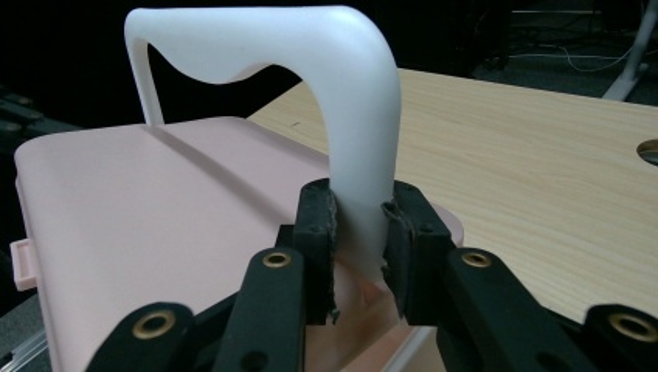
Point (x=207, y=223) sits 13 cm from the camera.
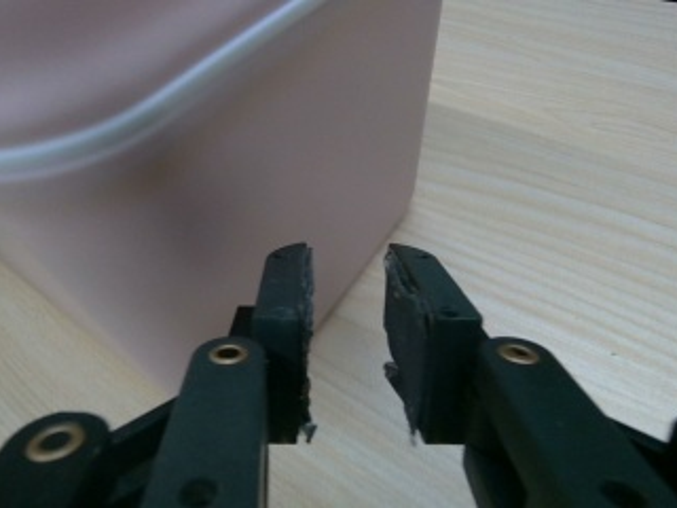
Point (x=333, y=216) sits 17 cm from the camera.
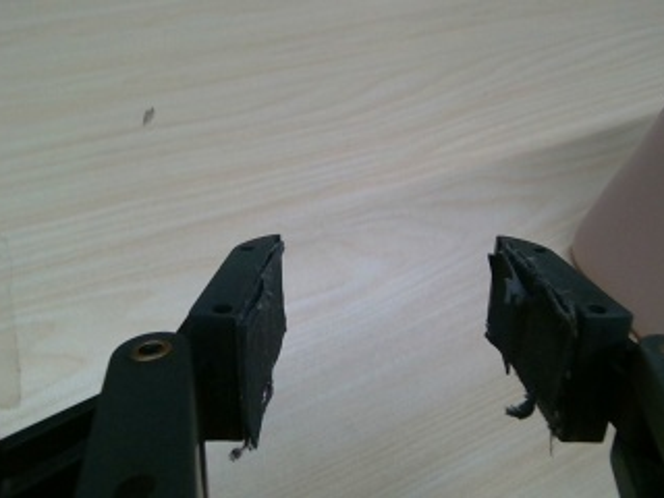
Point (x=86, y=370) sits 18 cm from the camera.
